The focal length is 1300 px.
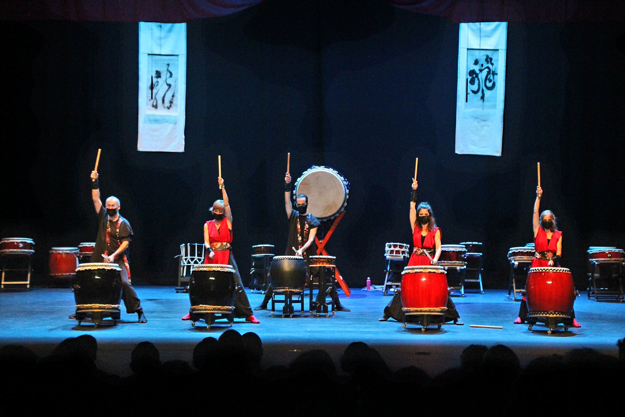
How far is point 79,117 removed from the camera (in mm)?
20062

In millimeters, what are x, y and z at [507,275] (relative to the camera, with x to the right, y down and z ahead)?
(3034, 1033, 20219)

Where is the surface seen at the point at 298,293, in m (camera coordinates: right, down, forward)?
(-0.14, 0.87, 13.36)

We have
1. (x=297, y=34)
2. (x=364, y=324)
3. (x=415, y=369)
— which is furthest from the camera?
(x=297, y=34)

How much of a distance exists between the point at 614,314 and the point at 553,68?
713cm

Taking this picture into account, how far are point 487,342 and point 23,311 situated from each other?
18.8 ft

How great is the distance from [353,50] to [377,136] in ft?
4.47

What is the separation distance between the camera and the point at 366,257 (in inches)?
787

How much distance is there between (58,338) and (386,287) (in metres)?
10.1

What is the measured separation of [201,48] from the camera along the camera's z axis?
20.0 metres

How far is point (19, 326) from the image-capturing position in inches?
419

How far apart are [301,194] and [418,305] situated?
3294 millimetres

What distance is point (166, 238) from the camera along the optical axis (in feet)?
65.8

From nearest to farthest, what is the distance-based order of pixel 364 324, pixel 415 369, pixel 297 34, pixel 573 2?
pixel 415 369 < pixel 573 2 < pixel 364 324 < pixel 297 34

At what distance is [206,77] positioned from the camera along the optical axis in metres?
20.1

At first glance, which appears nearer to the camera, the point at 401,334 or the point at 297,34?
the point at 401,334

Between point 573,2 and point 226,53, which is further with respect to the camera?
point 226,53

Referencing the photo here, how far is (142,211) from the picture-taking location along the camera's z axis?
20.1 m

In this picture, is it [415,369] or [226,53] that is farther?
[226,53]

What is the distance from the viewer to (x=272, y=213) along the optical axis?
65.4 ft

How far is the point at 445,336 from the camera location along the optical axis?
33.2 ft

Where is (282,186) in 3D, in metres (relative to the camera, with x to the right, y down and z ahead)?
(-0.46, -0.34, 19.91)

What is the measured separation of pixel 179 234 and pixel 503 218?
4991 millimetres
